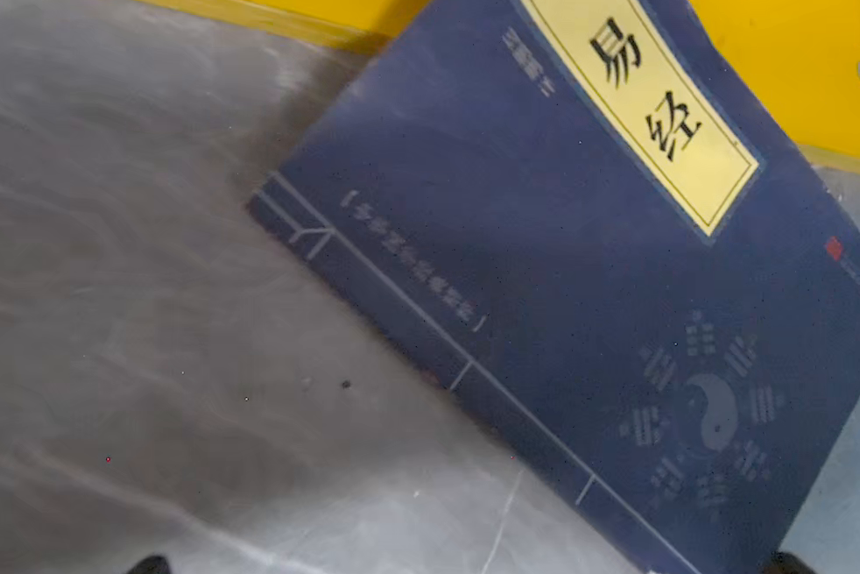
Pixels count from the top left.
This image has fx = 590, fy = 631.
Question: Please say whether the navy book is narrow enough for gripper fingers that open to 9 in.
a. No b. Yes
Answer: b

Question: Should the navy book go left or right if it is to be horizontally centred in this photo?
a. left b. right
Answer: a

